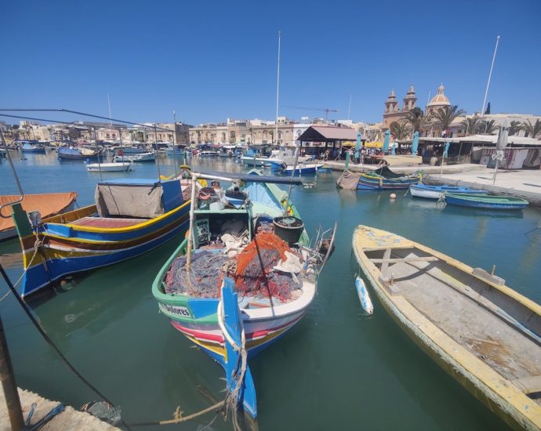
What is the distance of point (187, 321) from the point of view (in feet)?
17.5

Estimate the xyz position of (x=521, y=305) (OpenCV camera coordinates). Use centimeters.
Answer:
(635, 227, 649)

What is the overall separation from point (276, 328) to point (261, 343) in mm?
456

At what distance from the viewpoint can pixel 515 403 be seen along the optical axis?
4.19 m

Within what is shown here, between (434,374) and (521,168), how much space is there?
44056mm

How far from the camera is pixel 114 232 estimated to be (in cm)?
959

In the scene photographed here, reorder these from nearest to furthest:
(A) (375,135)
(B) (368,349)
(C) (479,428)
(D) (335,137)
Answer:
(C) (479,428), (B) (368,349), (D) (335,137), (A) (375,135)

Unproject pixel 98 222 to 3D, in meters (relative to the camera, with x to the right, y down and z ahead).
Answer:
(-7.29, 0.28, 10.88)

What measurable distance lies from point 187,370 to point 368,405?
414 cm

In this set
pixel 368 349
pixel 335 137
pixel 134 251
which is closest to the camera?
pixel 368 349

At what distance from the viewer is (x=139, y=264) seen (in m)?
11.1

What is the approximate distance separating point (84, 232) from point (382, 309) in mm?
10504

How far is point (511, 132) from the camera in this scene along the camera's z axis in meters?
40.9

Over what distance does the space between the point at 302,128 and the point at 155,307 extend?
6796cm

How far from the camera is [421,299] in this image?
27.1ft

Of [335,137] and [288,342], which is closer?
[288,342]

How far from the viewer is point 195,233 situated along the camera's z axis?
8.14 metres

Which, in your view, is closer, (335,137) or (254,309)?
(254,309)

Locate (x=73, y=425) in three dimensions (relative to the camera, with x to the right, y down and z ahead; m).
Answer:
(-2.81, 3.00, 3.67)

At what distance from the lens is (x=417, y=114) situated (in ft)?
161

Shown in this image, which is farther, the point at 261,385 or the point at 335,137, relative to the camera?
the point at 335,137

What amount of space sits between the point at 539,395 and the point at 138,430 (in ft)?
25.4

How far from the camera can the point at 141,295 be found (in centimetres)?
912
